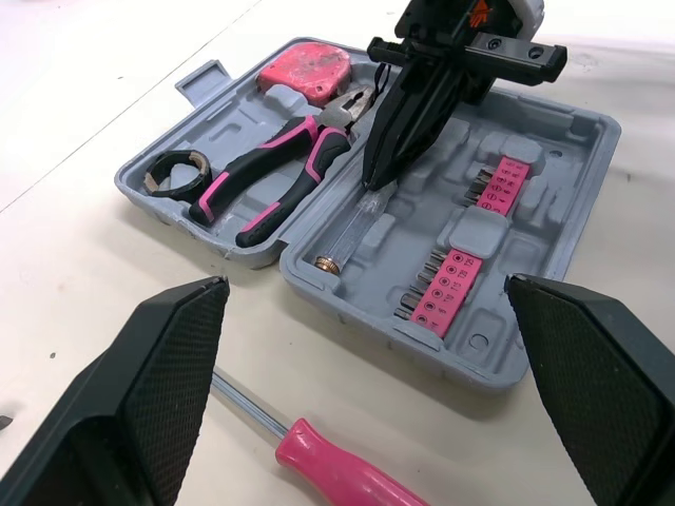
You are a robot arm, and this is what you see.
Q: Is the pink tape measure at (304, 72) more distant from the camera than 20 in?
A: No.
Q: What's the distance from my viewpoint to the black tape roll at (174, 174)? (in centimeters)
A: It's roughly 26.5 cm from the lens.
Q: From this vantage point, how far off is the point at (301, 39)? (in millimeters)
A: It's about 349 mm away.
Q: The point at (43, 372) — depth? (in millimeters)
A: Close to 208 mm.
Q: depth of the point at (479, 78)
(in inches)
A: Close to 8.8 in.
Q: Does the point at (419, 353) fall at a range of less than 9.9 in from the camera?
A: Yes.
